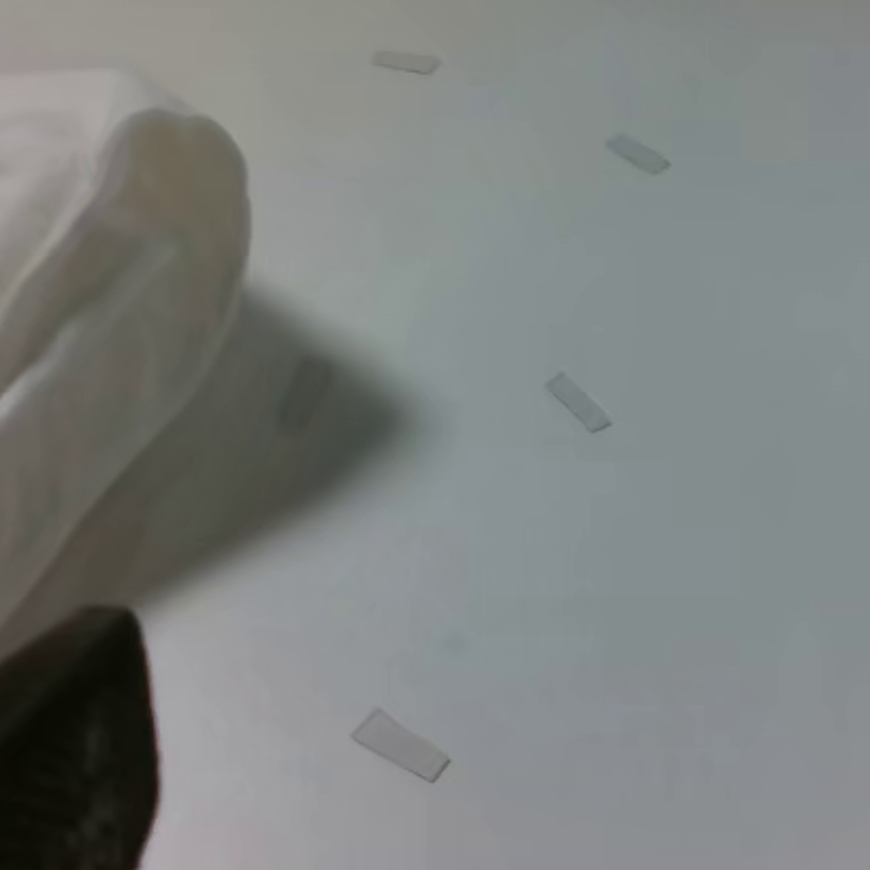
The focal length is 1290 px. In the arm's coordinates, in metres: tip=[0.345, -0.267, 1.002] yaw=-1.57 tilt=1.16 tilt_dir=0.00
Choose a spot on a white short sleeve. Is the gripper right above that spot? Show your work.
White short sleeve: at (50, 297)
Spot straight below the gripper: below the image
Offset right in the image ≈ -0.162 m
Offset up in the image ≈ 0.228 m
Image right, in the arm's axes = (cos(yaw), sin(yaw)) = (cos(-1.57), sin(-1.57)) = (0.001, -1.000)
Image up, in the arm's axes = (-sin(yaw), cos(yaw)) = (1.000, 0.001)
Move = offset right × image right + offset up × image up = -0.162 × (0.001, -1.000) + 0.228 × (1.000, 0.001) = (0.228, 0.162) m
Goal = tip + move = (0.345, -0.267) + (0.228, 0.162) = (0.573, -0.105) m
Distance to move = √(0.228² + 0.162²) = 0.280 m
Lined up (within 0.02 m)? 0.280 ≥ 0.02, so no
